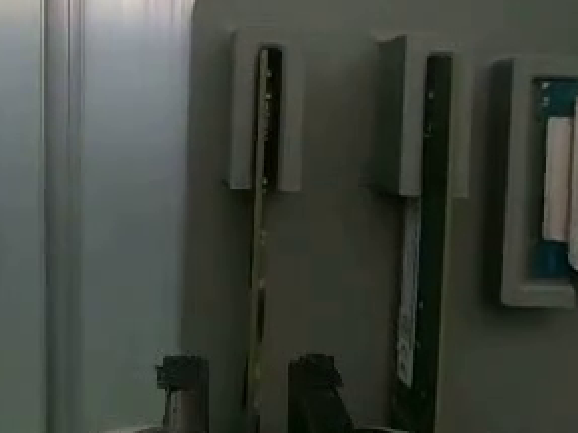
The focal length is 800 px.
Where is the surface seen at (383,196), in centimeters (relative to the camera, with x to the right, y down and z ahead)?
(2.2, -0.5, 19.5)

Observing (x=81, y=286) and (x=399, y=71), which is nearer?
(x=399, y=71)

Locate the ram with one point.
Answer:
(264, 224)

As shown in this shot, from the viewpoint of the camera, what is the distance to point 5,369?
196 mm

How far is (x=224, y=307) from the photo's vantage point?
195mm

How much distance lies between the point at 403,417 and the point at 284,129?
0.075 m

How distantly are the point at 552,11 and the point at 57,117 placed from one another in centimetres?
12.5

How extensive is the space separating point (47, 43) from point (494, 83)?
111 millimetres

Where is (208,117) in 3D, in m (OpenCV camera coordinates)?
(-0.020, -0.024, 0.190)

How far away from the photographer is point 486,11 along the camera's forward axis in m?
0.195

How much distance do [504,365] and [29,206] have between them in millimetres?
123

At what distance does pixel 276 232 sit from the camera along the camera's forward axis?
0.193 m

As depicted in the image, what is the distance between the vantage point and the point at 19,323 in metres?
0.195

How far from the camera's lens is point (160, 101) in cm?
19.3

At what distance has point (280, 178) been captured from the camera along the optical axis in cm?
17.1

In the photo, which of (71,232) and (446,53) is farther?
(71,232)

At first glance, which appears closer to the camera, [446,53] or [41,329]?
[446,53]

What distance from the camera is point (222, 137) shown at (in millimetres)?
190
